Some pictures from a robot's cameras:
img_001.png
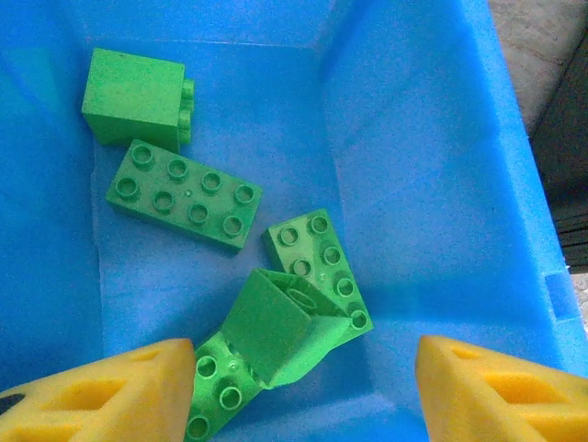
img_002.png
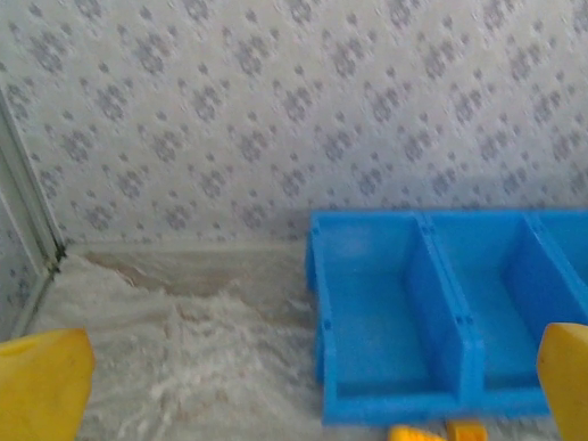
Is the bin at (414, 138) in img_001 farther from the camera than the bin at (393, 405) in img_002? no
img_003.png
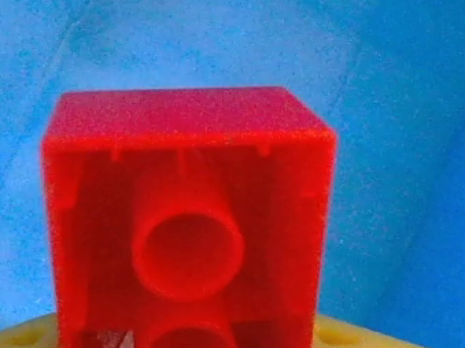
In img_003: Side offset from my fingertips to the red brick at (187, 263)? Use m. right 0.001 m
